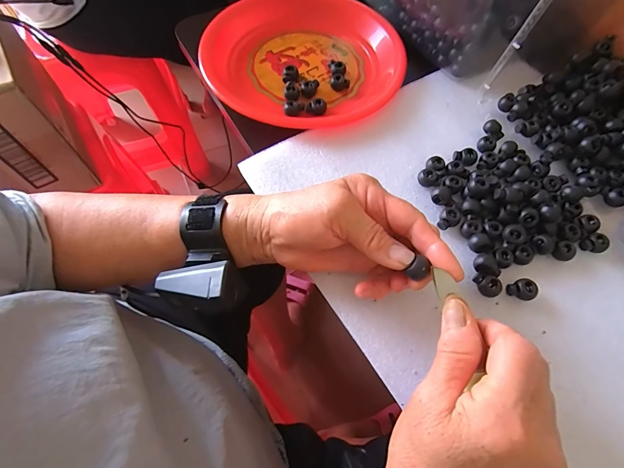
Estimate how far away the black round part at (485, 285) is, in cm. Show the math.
Endpoints: (473, 281), (501, 281)
True size ~ 2.3 cm
Size in pixels = 501 - 473 = 28 px
Focal length ~ 340 px
Distance = focal length * true size / size in pixels = 340 * 2.3 / 28 = 27.9 cm
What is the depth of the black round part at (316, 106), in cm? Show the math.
Endpoints: (305, 106), (326, 106)
True size ~ 2.3 cm
Size in pixels = 326 - 305 = 21 px
Distance = focal length * true size / size in pixels = 340 * 2.3 / 21 = 37.2 cm
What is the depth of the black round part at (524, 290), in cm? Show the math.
Endpoints: (505, 289), (538, 289)
True size ~ 2.7 cm
Size in pixels = 538 - 505 = 33 px
Distance = focal length * true size / size in pixels = 340 * 2.7 / 33 = 27.8 cm
